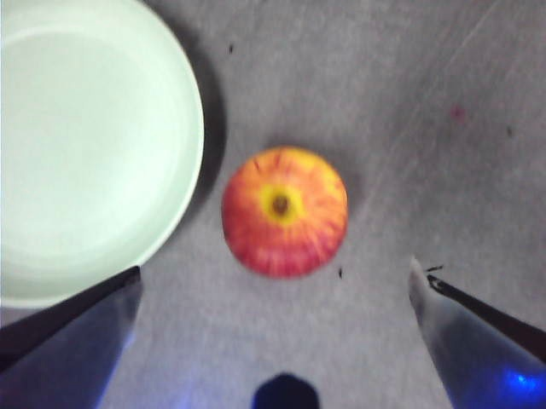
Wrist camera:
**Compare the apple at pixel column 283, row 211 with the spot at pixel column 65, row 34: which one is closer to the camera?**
The apple at pixel column 283, row 211

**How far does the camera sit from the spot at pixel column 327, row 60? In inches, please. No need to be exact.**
10in

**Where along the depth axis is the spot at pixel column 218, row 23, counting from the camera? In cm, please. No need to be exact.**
26cm

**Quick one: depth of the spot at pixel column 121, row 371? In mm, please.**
243mm

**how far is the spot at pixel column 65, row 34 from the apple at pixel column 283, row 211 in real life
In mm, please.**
195mm

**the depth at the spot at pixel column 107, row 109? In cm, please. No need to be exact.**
25cm

